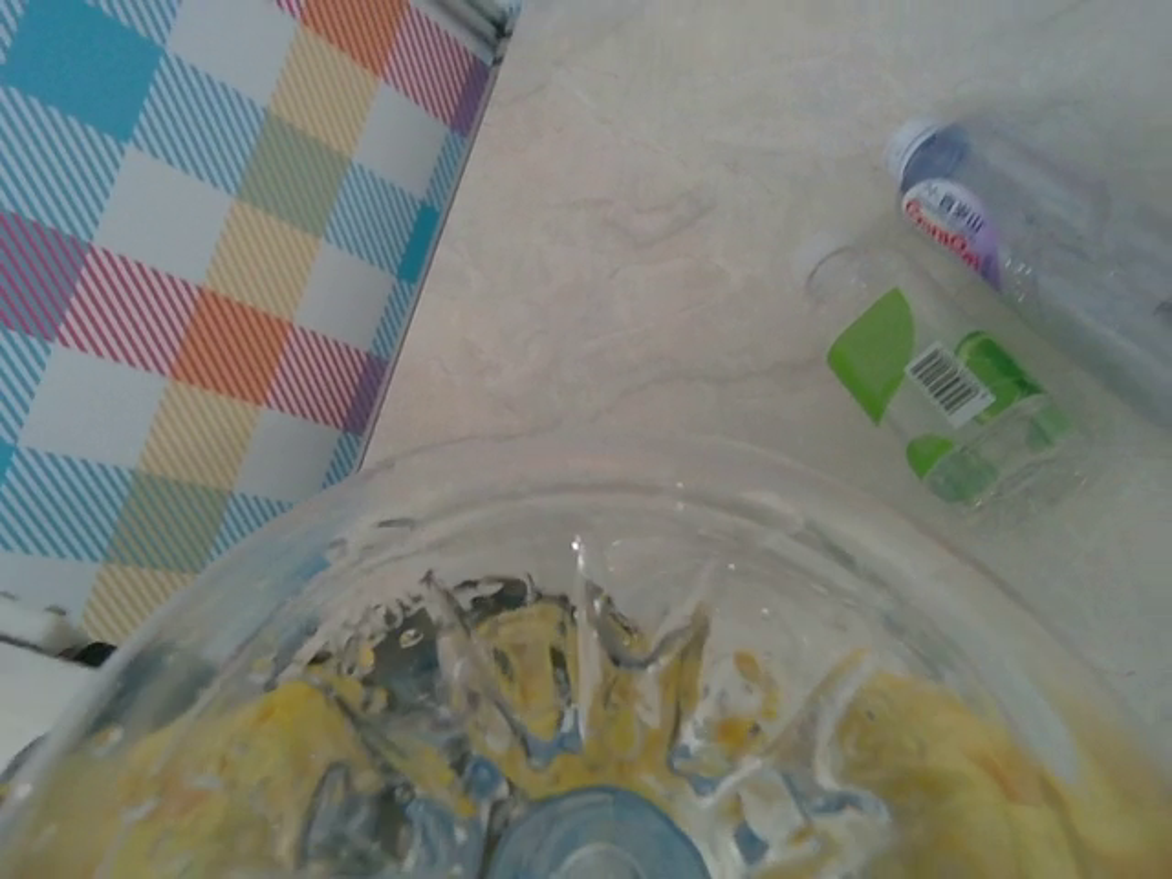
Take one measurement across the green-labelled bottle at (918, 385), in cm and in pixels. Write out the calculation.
Real size ≈ 5.3 cm
Endpoints: (876, 425), (979, 329)
Size in the image = √((979 - 876)² + (425 - 329)²) = 141 px
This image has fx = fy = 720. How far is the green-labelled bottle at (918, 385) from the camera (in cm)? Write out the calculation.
Depth = focal length × real size / size in the image = 720 × 5.3 / 141 = 27.1 cm
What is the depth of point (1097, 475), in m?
0.281
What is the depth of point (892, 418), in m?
0.289
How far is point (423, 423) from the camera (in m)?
0.626
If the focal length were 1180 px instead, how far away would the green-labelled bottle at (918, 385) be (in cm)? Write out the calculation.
Depth = focal length × real size / size in the image = 1180 × 5.3 / 141 = 44.4 cm
